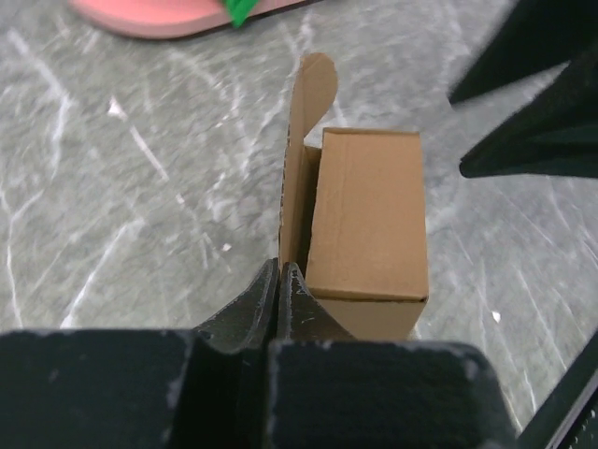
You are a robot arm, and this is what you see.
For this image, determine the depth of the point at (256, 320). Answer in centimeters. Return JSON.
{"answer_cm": 8.6}
